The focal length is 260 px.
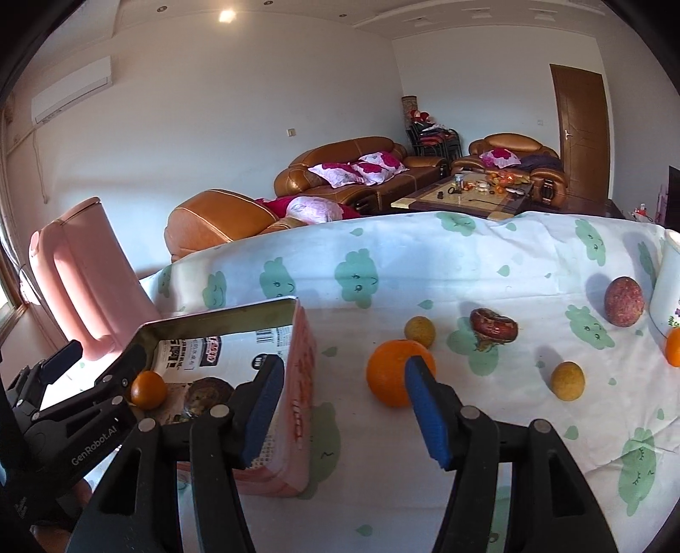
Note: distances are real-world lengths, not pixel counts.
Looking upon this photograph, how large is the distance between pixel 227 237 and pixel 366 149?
2.51 metres

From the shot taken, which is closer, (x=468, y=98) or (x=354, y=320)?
(x=354, y=320)

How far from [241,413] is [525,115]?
4.47 m

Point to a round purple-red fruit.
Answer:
(624, 301)

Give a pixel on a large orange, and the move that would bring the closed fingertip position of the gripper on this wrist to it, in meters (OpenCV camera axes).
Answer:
(393, 377), offset (0.030, 0.016, 0.026)

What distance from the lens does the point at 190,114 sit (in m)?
1.62

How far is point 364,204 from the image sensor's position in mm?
2089

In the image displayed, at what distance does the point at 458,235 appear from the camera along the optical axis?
240mm

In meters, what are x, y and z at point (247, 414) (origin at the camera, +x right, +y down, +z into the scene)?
(-0.031, 0.039, 0.073)

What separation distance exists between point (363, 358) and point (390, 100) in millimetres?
4439

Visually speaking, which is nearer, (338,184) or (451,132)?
(338,184)

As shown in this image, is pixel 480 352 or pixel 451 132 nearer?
pixel 480 352

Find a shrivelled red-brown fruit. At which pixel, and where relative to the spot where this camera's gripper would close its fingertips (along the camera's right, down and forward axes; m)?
(493, 326), offset (0.112, -0.011, 0.042)

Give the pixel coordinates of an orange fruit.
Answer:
(674, 347)

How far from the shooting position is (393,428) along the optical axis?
0.15 meters

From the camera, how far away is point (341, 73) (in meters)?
2.56

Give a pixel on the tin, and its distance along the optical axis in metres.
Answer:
[293,409], 0.139 metres

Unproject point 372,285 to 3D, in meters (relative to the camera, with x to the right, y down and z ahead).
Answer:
(0.031, -0.008, 0.268)

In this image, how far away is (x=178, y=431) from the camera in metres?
0.06

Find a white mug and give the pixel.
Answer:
(667, 289)

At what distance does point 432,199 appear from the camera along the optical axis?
5.080ft

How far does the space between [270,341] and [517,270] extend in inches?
10.03

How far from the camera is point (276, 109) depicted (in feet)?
7.20
